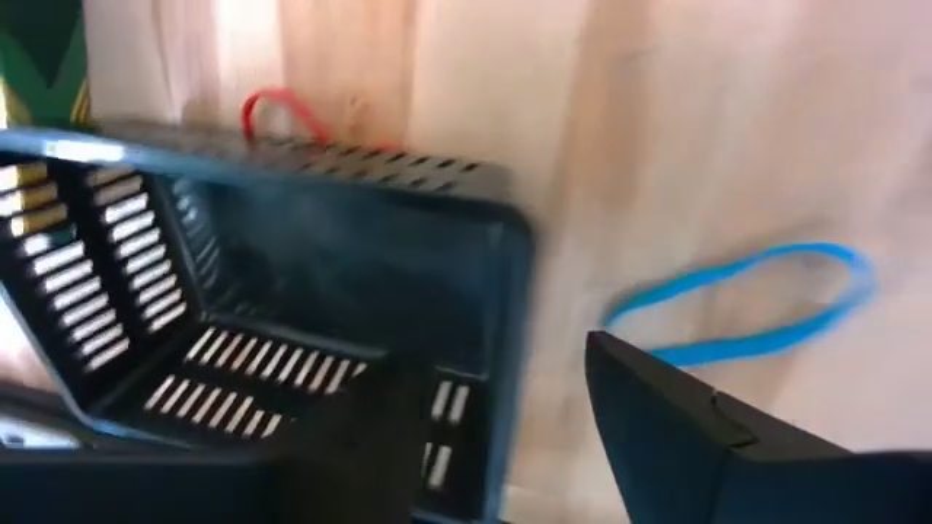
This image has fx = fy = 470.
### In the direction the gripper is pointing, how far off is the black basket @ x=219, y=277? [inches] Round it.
Around 3 inches to go.

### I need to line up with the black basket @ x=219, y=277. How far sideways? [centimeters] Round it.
I'd say 11 centimeters to the left.

